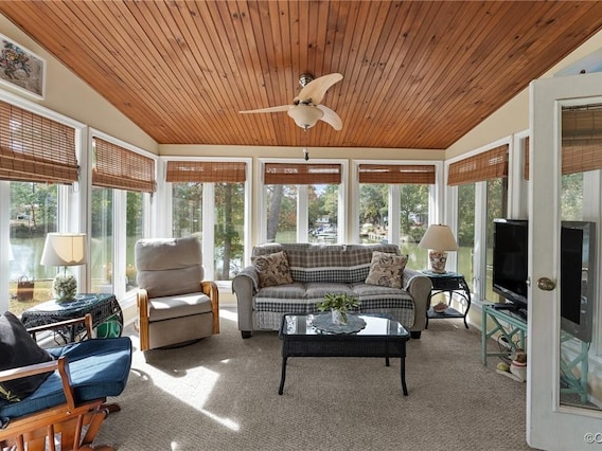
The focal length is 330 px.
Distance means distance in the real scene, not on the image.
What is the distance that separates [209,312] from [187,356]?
1.47ft

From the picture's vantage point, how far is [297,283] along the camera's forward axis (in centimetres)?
418

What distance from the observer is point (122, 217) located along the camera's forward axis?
13.4 feet

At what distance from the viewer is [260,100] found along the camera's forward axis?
346cm

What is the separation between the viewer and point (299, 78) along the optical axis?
9.89 ft

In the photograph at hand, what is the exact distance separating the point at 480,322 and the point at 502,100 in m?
2.51

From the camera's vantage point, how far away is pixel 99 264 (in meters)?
3.68

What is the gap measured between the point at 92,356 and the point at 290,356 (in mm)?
1289

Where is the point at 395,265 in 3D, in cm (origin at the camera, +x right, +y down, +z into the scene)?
(116, 48, 399)

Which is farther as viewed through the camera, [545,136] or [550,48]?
[550,48]

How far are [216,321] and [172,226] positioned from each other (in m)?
2.03

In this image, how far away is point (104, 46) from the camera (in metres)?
2.63

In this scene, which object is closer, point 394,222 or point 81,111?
point 81,111

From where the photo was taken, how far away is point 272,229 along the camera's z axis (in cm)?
491

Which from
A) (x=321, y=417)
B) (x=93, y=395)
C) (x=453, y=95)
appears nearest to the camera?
(x=93, y=395)

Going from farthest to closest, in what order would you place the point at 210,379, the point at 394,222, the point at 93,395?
the point at 394,222 → the point at 210,379 → the point at 93,395

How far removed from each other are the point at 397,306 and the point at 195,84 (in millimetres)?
3039

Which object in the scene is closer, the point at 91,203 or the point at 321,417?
the point at 321,417

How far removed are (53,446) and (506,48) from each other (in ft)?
12.6

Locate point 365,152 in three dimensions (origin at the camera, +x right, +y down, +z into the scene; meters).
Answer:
(0.95, -1.07, 4.83)

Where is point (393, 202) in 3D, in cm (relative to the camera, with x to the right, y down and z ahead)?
(140, -34, 492)

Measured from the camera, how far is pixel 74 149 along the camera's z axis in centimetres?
306

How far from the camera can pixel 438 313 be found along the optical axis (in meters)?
3.81
